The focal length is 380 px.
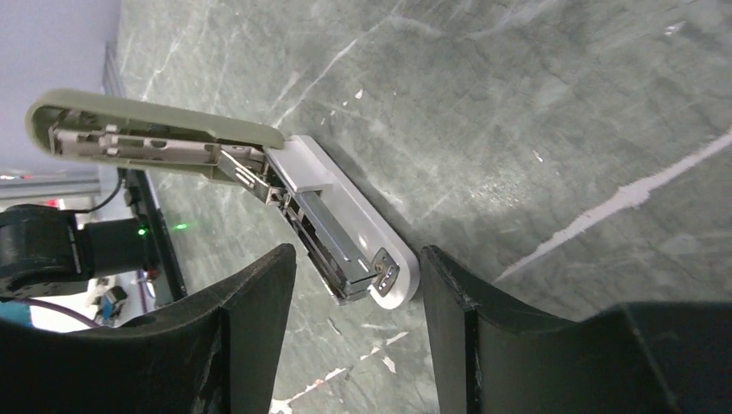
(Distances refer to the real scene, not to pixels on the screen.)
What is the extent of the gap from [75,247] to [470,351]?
44.7 cm

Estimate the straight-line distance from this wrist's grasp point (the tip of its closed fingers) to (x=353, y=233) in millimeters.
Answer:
18

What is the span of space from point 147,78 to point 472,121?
1.375ft

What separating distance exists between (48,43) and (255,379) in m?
0.613

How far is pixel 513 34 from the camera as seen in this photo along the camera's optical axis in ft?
0.392

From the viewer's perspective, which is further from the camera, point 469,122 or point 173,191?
point 173,191

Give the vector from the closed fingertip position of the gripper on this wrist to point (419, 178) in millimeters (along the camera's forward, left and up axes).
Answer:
(5, -25, 29)

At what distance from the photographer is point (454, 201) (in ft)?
0.469

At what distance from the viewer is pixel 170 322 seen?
0.071 m

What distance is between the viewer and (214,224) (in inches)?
12.58

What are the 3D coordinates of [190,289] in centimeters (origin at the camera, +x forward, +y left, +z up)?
(38.7, 19.0, -8.7)

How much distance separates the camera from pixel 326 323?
0.214 m

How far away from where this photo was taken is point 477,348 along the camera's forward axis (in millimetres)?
71

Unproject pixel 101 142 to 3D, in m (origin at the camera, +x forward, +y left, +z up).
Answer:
(0.158, 0.116, 0.027)

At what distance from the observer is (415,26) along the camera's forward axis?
146 mm

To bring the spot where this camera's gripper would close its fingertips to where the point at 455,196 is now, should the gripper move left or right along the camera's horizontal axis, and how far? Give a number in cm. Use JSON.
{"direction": "right", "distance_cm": 3.7}

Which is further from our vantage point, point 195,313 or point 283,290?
point 283,290

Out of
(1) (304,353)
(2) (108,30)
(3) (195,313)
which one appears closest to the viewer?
(3) (195,313)

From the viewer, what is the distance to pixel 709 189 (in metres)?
0.090

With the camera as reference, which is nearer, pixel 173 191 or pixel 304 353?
pixel 304 353

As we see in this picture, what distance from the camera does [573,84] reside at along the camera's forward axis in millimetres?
109

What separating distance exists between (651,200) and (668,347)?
8.4cm

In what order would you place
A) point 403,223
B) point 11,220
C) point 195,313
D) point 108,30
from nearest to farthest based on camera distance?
point 195,313 < point 403,223 < point 11,220 < point 108,30

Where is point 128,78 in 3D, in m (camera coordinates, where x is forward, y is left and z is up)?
(0.475, 0.313, 0.163)

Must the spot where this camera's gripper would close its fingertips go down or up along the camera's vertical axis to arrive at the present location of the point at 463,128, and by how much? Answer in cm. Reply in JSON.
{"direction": "up", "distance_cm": 4.7}

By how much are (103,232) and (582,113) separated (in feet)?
1.525

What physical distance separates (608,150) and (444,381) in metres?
0.079
